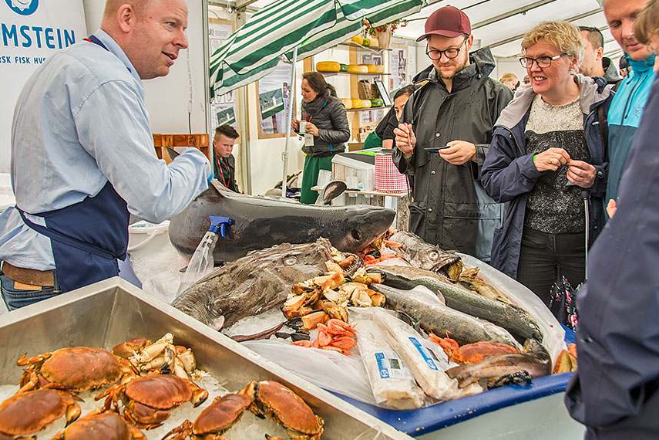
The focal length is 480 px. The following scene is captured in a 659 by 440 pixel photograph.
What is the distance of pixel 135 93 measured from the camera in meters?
1.65

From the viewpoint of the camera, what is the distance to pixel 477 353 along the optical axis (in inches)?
57.2

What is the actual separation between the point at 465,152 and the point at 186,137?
7.40ft

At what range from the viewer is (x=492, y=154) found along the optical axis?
2640mm

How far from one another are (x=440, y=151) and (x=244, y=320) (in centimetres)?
163

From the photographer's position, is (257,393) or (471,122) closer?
(257,393)

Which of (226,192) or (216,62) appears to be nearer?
(226,192)

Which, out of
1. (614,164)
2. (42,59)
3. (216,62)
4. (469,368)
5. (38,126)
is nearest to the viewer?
(469,368)

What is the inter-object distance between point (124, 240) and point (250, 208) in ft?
2.70

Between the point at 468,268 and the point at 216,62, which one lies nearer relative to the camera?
the point at 468,268

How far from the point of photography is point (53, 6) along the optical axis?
362 cm

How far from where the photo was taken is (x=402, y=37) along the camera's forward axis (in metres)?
10.4

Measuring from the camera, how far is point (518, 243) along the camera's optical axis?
2.54m

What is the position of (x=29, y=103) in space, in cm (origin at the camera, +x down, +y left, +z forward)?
(-40, 102, 164)

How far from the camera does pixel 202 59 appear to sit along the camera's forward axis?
3725 mm

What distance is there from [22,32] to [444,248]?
3357 millimetres

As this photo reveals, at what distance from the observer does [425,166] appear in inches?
123

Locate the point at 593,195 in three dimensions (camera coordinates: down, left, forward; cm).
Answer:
(-12, -127, 230)

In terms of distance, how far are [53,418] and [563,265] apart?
7.70 feet

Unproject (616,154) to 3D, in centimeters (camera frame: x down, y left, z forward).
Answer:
(-29, -125, 206)

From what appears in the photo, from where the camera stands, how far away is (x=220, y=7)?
680cm

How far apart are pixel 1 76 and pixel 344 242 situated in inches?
110

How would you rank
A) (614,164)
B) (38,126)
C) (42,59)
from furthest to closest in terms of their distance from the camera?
(42,59) > (614,164) > (38,126)
